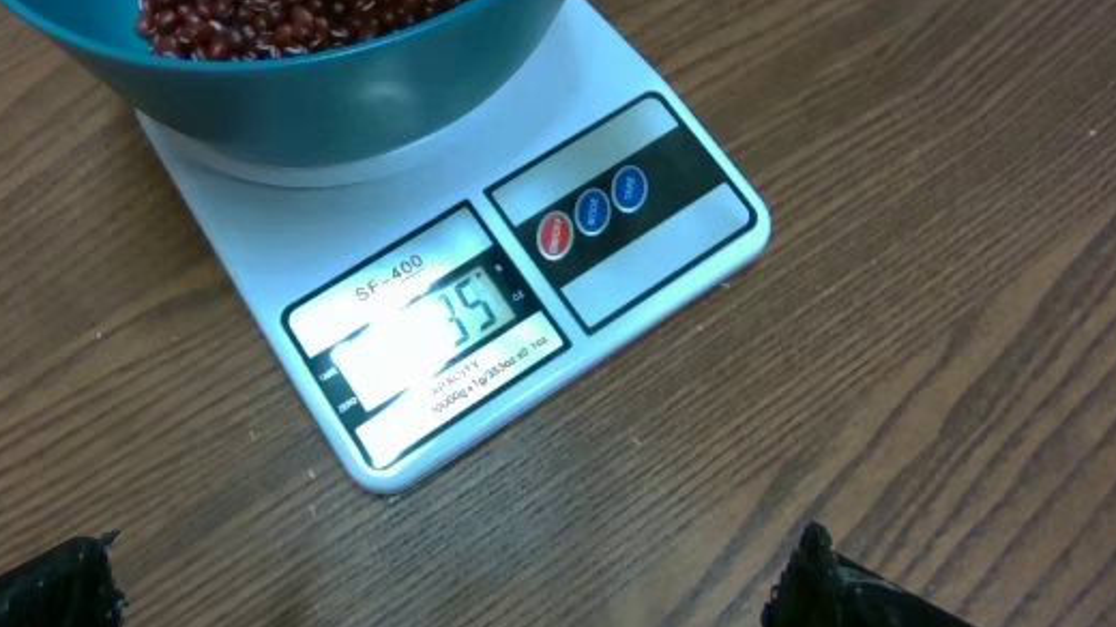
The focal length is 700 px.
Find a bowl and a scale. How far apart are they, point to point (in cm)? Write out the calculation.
Bowl: pixel (322, 108), depth ≈ 15.1 cm
Scale: pixel (458, 265), depth ≈ 21.0 cm
Gap across the image ≈ 4.1 cm
Depth gap = 21.0 − 15.1 = 5.9 cm
Total distance = √(gap across the image² + depth gap²) = √(4.1² + 5.9²) = 7.2 cm
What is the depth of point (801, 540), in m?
0.196
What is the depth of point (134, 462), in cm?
21.3
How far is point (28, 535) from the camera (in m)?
0.207
